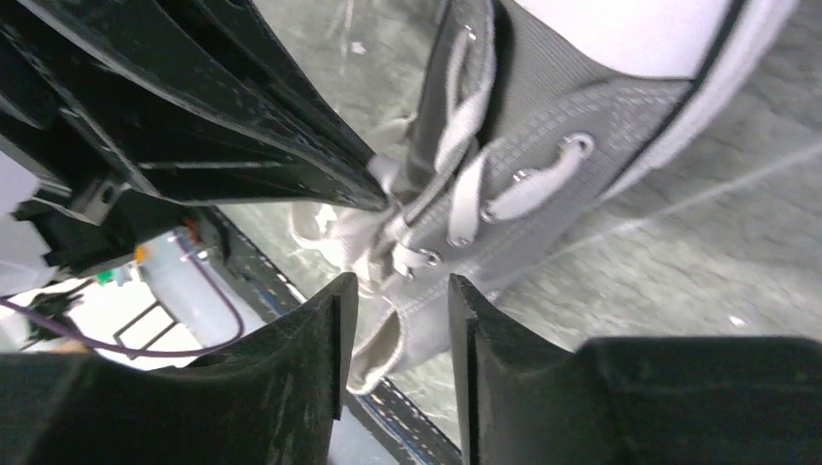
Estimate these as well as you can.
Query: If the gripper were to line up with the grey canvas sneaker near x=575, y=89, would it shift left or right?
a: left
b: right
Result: b
